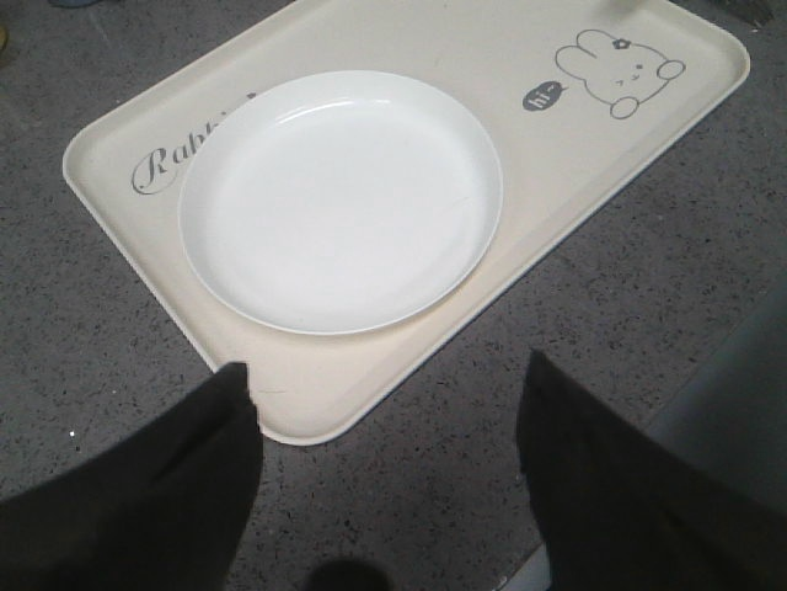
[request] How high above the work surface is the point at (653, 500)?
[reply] 20.9 centimetres.
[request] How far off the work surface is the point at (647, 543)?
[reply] 20.5 centimetres.
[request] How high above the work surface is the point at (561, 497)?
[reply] 18.3 centimetres.
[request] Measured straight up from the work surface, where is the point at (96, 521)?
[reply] 22.0 centimetres.
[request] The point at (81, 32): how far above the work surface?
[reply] 0.0 centimetres.
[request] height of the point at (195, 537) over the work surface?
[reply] 19.7 centimetres.
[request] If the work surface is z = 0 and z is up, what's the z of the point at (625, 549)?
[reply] 20.0 centimetres.
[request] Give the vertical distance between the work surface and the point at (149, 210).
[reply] 0.0 centimetres.
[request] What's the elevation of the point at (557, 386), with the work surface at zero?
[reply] 18.8 centimetres.
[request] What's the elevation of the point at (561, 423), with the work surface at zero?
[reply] 18.9 centimetres.
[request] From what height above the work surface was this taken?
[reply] 28.7 centimetres.
